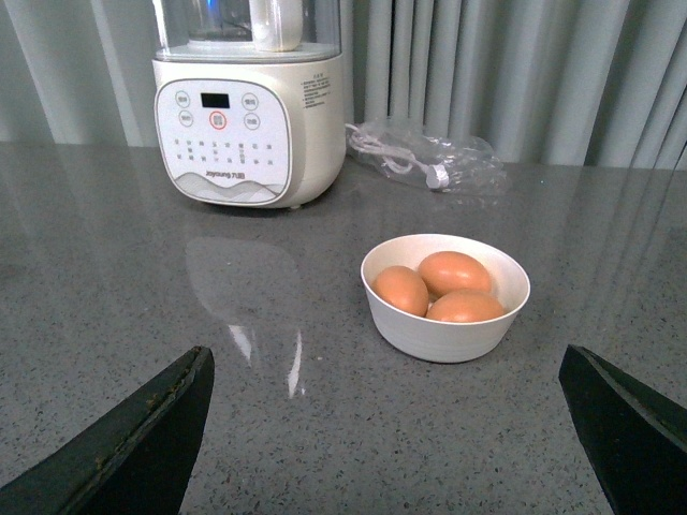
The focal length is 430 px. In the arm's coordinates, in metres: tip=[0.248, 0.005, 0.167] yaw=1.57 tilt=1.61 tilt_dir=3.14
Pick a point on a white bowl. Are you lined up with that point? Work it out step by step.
White bowl: pixel (446, 339)
Where the gripper would land if it went straight down: below the picture
Offset right in the picture: about 0.053 m
Offset up in the picture: about 0.136 m
Picture right, in the arm's axes = (cos(yaw), sin(yaw)) = (cos(1.57), sin(1.57)) = (0.001, 1.000)
Picture up, in the arm's axes = (-sin(yaw), cos(yaw)) = (-1.000, 0.001)
Move = offset right * picture right + offset up * picture up = 0.053 * (0.001, 1.000) + 0.136 * (-1.000, 0.001) = (-0.136, 0.053) m
Target = tip + move = (0.248, 0.005) + (-0.136, 0.053) = (0.112, 0.058) m
Length of the move = sqrt((-0.136)^2 + 0.053^2) = 0.146 m
Lined up (within 0.02 m)? 0.146 >= 0.02, so no
